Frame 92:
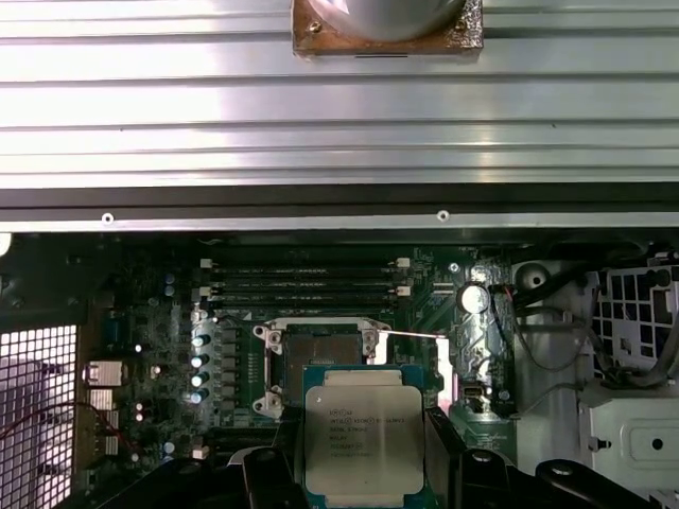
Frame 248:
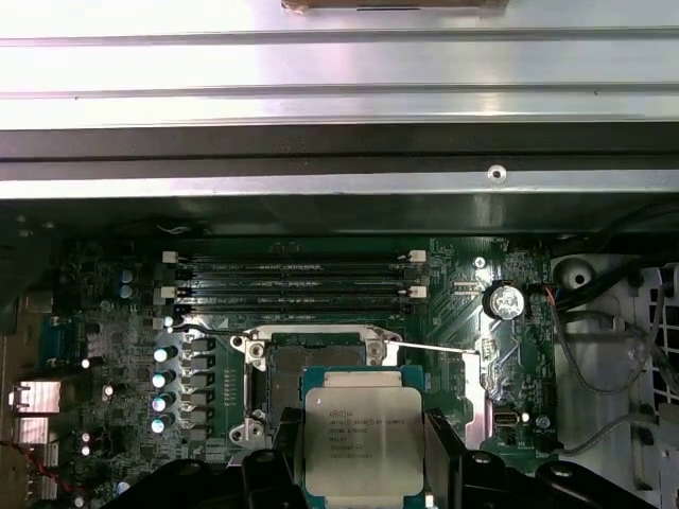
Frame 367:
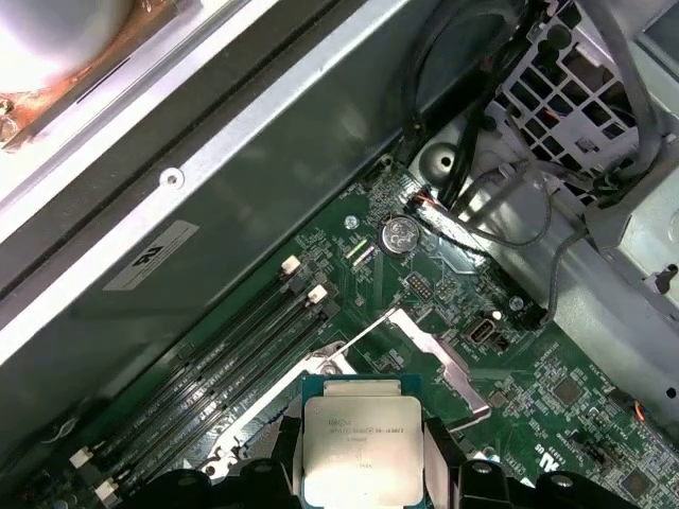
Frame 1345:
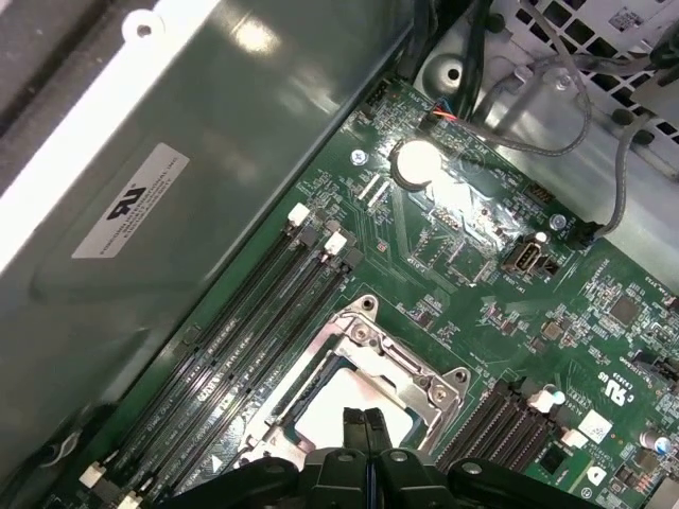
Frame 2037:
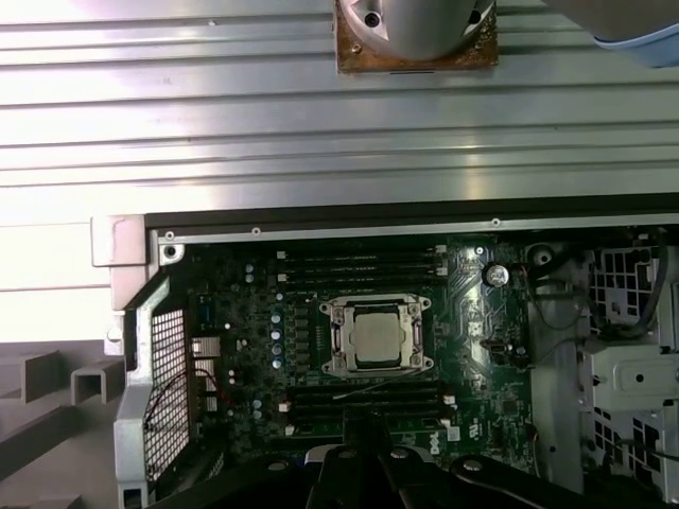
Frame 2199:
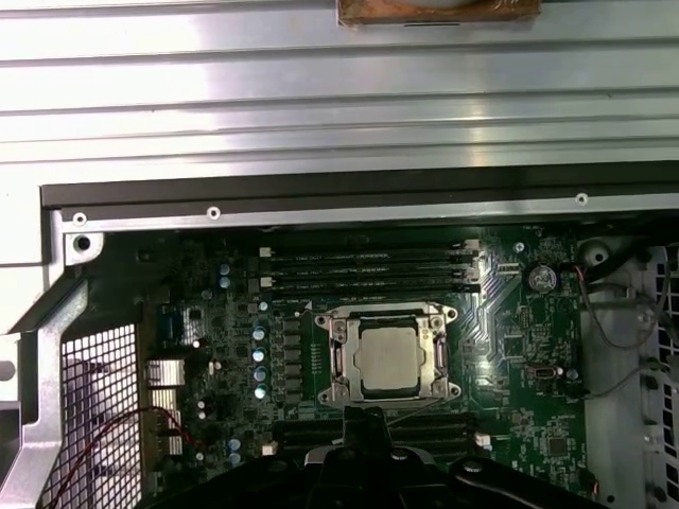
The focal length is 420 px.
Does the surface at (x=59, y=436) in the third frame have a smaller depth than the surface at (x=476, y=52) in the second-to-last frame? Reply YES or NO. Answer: YES
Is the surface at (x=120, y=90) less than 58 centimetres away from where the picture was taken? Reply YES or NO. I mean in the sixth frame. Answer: YES
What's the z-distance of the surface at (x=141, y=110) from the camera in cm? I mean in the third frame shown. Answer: 26.6 centimetres
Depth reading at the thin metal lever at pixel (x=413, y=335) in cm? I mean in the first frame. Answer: 31.2 centimetres
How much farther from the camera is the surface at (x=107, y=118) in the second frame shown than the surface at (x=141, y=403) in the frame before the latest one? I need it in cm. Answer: 4.8 centimetres
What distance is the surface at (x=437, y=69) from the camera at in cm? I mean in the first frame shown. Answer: 35.2 centimetres
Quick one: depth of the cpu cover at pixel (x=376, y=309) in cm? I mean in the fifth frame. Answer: 38.5 centimetres
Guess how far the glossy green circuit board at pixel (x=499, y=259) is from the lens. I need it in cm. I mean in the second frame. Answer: 25.5 centimetres
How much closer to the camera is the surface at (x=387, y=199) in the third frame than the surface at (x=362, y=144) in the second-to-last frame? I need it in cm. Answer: 17.8 centimetres
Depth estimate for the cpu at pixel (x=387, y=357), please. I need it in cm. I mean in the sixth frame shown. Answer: 29.5 centimetres
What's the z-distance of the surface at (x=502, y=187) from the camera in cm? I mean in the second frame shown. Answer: 10.8 centimetres
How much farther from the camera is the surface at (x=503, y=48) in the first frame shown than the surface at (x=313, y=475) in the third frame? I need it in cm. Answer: 20.5 centimetres
